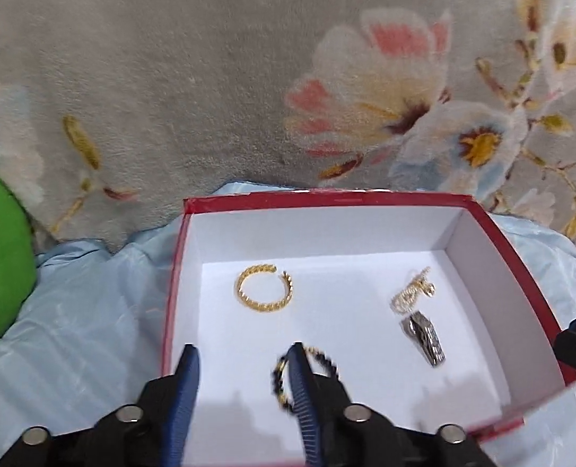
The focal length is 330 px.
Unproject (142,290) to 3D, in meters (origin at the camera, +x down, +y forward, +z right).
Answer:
(0.058, 0.309, -0.149)

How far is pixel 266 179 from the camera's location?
0.380 metres

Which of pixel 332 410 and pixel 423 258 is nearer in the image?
pixel 332 410

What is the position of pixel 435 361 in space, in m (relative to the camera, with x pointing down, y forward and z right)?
(0.119, 0.276, 0.147)

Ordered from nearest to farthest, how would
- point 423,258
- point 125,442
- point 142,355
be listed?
point 125,442 → point 142,355 → point 423,258

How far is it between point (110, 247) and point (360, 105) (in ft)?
1.177

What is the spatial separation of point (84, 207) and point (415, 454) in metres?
0.405

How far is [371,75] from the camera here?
295 mm

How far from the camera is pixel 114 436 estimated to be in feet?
0.190

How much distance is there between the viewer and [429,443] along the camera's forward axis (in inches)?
2.65

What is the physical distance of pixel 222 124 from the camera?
31.7cm

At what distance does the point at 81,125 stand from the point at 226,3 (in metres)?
0.184

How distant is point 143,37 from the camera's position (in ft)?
0.762

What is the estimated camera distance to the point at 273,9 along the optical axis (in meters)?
0.238

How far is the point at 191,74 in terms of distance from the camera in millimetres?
271

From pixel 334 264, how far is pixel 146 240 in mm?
225

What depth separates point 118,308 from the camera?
0.938 ft

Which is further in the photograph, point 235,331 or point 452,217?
point 452,217

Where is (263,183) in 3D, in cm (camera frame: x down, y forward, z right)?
(-5.9, 38.3, -2.8)

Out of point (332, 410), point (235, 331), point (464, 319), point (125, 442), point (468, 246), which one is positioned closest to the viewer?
point (125, 442)

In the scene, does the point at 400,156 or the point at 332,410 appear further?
the point at 400,156

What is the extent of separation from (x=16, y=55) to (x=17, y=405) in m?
0.341

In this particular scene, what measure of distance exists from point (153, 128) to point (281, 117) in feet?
0.428
